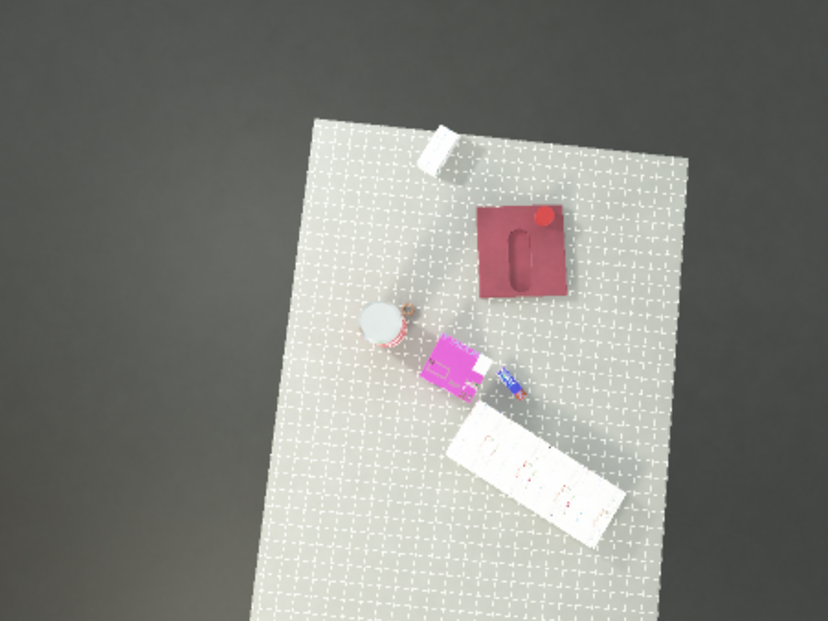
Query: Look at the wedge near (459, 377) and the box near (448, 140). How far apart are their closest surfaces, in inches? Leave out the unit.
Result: 9
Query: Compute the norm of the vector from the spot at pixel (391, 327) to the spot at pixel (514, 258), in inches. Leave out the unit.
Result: 9
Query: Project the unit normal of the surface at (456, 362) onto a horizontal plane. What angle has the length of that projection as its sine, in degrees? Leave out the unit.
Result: 26
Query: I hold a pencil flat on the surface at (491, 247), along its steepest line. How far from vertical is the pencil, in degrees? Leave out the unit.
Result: 90
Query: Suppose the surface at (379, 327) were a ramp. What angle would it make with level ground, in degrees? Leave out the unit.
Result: 0
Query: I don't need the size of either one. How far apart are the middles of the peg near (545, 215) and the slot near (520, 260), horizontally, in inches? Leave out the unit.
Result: 3
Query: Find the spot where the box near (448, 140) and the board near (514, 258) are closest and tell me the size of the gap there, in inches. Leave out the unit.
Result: 3
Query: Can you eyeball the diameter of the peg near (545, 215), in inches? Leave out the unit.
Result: 1
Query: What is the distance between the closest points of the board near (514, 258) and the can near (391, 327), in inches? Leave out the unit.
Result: 4
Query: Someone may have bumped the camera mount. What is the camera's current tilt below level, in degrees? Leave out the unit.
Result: 85
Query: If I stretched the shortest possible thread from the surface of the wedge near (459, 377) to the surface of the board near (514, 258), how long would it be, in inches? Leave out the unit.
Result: 3
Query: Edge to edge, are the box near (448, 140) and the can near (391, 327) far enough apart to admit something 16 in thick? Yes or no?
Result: no
